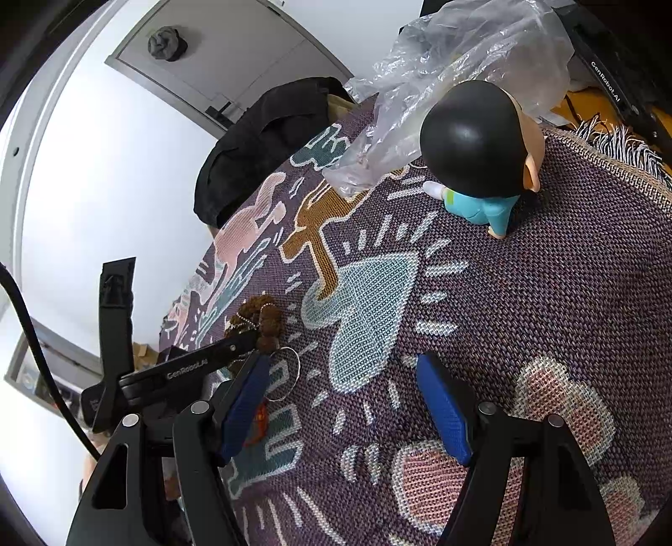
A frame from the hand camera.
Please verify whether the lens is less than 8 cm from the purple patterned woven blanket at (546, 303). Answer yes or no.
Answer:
no
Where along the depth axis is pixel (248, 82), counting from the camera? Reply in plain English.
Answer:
Looking through the camera, pixel (248, 82) is about 111.3 cm away.
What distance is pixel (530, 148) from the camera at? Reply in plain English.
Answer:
Pixel (530, 148) has a depth from the camera of 7.8 cm.
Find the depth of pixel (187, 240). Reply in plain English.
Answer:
Relative to the camera, pixel (187, 240) sits at a depth of 163.9 cm.
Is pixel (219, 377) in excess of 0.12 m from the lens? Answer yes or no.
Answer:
yes
